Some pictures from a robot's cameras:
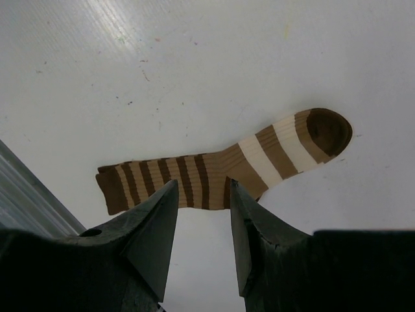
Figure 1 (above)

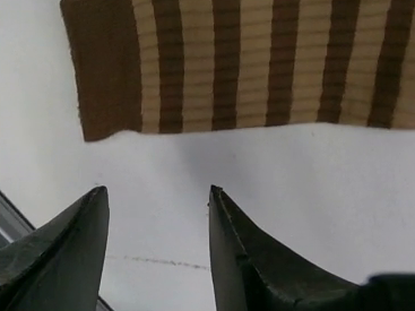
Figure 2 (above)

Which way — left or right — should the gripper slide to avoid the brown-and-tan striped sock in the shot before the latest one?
left
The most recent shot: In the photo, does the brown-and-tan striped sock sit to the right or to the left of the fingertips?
right
